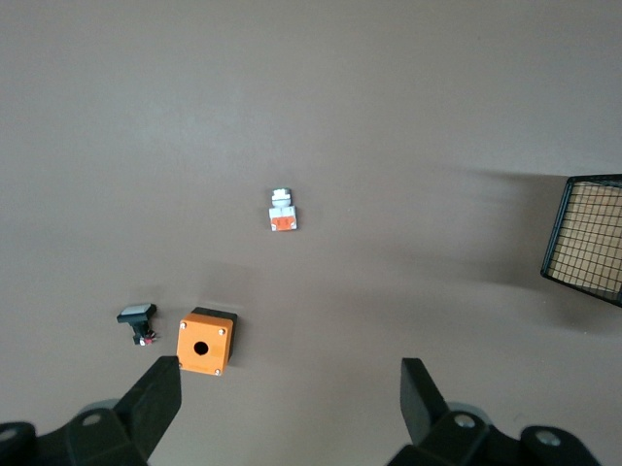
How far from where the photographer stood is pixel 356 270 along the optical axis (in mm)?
595

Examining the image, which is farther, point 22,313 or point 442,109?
point 22,313

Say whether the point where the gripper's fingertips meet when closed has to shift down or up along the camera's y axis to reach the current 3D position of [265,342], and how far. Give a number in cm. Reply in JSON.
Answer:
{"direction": "down", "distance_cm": 11.0}

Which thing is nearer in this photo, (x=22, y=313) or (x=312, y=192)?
(x=312, y=192)

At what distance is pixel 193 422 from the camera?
640 millimetres

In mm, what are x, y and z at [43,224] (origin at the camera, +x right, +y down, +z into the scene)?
(-435, -20, 599)

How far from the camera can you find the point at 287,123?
22.36 inches

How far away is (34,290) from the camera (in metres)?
0.615

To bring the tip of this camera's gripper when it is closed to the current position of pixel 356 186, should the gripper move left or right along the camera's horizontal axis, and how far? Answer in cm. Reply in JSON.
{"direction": "right", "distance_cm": 7.5}

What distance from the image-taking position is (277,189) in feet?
1.841

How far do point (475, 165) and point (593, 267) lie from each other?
8.17 inches

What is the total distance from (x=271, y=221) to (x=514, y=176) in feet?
1.227

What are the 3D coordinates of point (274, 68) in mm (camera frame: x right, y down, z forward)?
(-59, -251, 557)

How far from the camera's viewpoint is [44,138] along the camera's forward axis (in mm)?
580

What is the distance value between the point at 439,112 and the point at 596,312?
402 mm

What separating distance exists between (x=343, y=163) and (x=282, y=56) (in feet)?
0.595

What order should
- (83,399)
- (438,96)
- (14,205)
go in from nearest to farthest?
(438,96), (14,205), (83,399)

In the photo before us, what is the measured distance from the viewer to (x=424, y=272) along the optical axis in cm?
59.2

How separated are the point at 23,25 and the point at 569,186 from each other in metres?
0.851

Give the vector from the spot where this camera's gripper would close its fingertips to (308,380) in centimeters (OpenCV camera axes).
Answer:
(0.1, 17.5, 45.8)

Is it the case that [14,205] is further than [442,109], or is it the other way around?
[14,205]

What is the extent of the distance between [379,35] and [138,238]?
0.482 meters

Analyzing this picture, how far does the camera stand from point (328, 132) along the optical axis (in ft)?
1.864

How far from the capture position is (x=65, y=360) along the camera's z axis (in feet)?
2.069

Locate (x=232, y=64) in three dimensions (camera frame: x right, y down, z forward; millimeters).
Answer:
(-121, -257, 558)

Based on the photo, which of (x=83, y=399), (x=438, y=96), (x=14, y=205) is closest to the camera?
(x=438, y=96)

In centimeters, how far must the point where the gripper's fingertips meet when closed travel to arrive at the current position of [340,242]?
43.2
